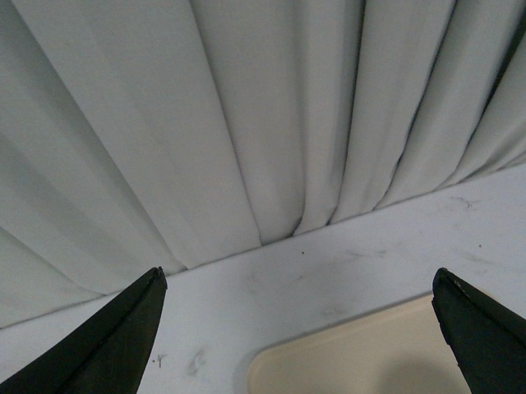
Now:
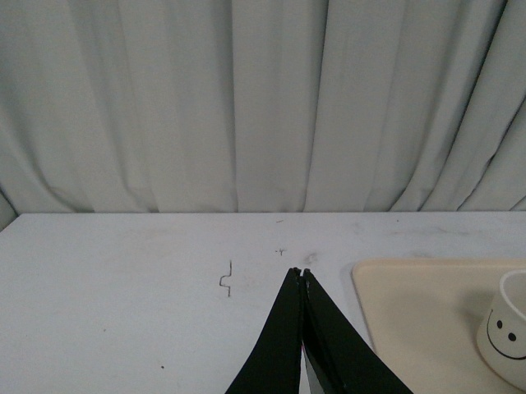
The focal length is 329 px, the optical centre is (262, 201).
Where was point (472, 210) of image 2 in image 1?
[391, 204]
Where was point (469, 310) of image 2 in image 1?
out of view
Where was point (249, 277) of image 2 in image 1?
out of view
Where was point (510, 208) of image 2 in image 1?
[434, 189]
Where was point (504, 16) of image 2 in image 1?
out of view
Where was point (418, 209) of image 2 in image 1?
[328, 224]
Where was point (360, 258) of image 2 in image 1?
[257, 342]
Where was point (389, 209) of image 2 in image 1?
[293, 234]
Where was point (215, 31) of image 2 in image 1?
out of view
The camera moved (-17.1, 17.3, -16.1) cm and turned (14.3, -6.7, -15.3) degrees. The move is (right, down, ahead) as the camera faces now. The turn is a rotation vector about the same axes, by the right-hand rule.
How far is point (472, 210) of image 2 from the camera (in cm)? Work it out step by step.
Match in image 1: (391, 204)
Lens distortion: small
With the camera's turn undone = (391, 204) rotated by (-14.3, 6.7, 15.3) degrees = (428, 334)
Disparity in y = 334 - 210 = 124 px
Pixels from centre = 334 - 201 = 133 px
Depth = (focal length · move down - pixels from centre · move ahead) / disparity = (329 · 17.3 - 133 · (-16.1)) / 124 = (5691.7 - (-2141.3)) / 124 = 7833 / 124 = 63.2 cm
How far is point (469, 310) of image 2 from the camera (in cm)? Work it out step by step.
Match in image 1: out of view, so can't triangulate
Depth ≈ 41.4 cm
